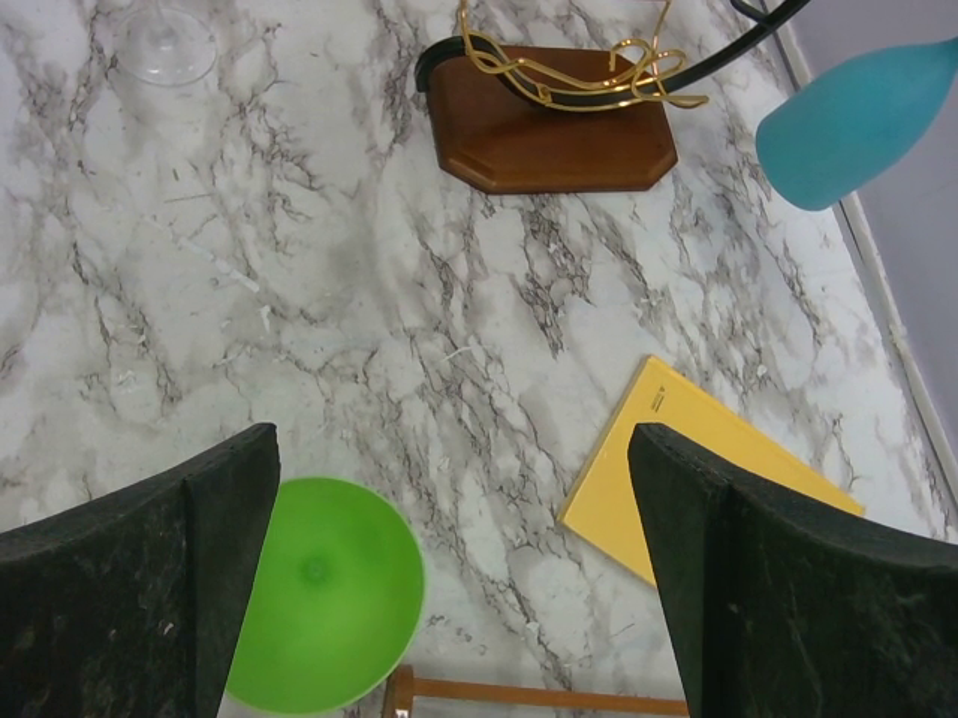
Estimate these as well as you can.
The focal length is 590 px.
Input: Which would be closer to the fingertips, the green bowl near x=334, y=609 or the yellow book?
Output: The green bowl
